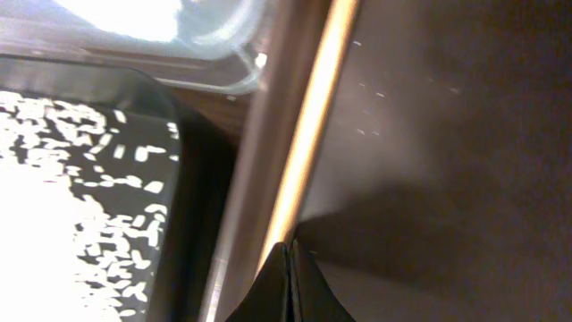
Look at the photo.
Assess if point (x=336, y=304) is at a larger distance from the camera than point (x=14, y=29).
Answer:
no
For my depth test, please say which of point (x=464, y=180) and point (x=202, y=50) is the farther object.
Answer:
point (x=202, y=50)
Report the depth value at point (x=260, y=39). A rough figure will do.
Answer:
approx. 4 inches
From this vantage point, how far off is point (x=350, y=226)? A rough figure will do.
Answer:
approx. 4 inches
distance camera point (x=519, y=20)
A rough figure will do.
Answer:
approx. 3 inches
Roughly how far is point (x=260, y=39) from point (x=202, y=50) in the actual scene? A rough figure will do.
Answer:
approx. 1 inch
